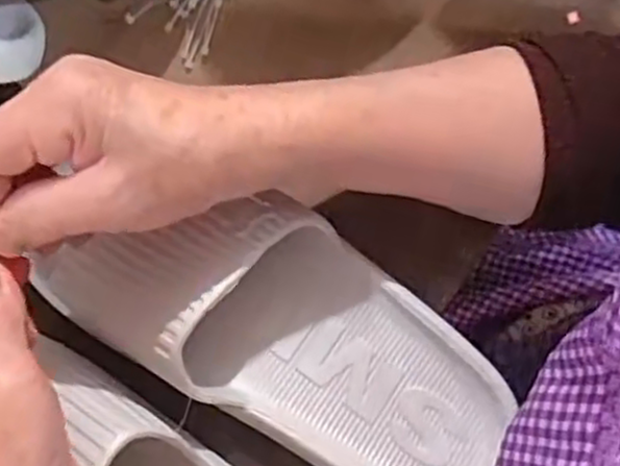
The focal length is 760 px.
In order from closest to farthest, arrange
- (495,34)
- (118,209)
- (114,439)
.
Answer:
1. (118,209)
2. (114,439)
3. (495,34)

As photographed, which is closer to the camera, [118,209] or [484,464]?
[118,209]

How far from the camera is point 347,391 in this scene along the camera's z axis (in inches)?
14.14

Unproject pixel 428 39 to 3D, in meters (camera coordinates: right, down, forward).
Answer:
(0.065, -0.106, 0.422)

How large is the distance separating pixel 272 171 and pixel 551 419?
149 millimetres

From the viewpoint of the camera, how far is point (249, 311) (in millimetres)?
360

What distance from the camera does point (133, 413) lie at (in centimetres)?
31.9

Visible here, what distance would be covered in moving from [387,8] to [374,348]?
7.47 inches

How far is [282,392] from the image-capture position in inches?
13.94

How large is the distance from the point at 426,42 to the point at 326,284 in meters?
0.15

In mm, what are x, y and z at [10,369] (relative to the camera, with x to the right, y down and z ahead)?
(-103, 47, 257)

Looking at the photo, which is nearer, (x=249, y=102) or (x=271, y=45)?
(x=249, y=102)

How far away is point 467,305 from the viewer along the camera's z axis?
1.893 ft

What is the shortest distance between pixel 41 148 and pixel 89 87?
0.03 metres

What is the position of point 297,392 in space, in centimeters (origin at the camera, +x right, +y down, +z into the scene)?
(-0.6, 7.4, 35.6)

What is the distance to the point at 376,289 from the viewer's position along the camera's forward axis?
0.36 meters

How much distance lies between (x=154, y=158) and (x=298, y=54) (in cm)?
17.7

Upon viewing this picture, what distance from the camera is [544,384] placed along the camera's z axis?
1.066 feet

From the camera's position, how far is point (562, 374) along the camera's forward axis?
315 millimetres

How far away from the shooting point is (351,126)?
31.0cm

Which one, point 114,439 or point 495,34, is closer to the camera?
point 114,439

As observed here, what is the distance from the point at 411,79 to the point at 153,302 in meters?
0.15

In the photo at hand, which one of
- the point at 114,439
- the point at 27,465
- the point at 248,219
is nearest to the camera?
the point at 27,465
